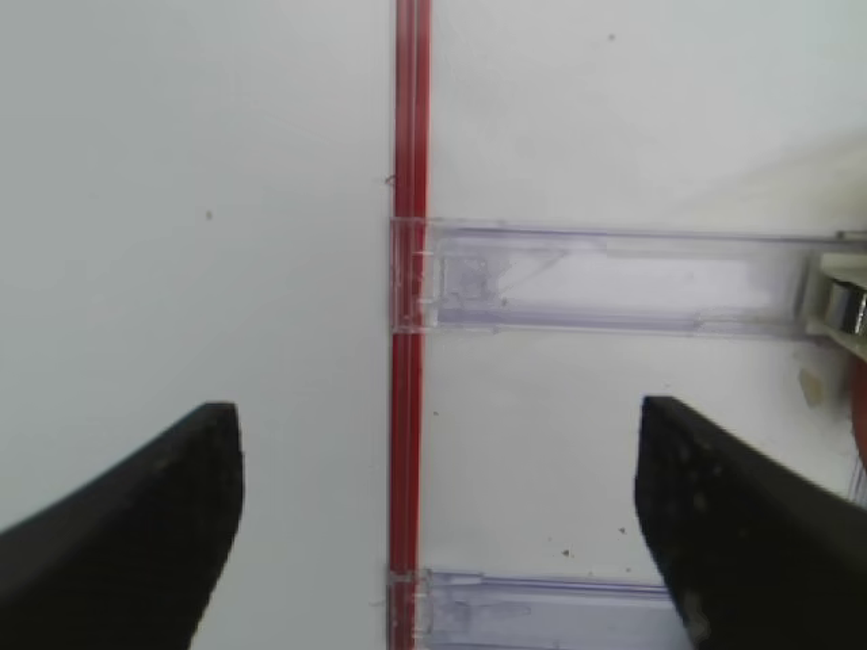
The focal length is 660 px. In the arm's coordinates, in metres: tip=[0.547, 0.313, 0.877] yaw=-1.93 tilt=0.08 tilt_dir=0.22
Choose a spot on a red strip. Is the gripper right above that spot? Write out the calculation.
Red strip: pixel (401, 511)
Spot straight below the gripper: (447, 281)
Gap right in the picture ≈ -0.017 m
Gap up in the picture ≈ -0.091 m
Picture right, in the arm's axes = (cos(yaw), sin(yaw)) = (cos(-1.93), sin(-1.93)) = (-0.352, -0.936)
Picture up, in the arm's axes = (-sin(yaw), cos(yaw)) = (0.936, -0.352)
Move = gap right × picture right + gap up × picture up = -0.017 × (-0.352, -0.936) + (-0.091) × (0.936, -0.352) = (-0.079, 0.048) m
New position = tip + move = (0.547, 0.313) + (-0.079, 0.048) = (0.468, 0.361) m
Length of the move = √((-0.079)² + 0.048²) = 0.092 m
Lined up (within 0.02 m)? 0.092 ≥ 0.02, so no
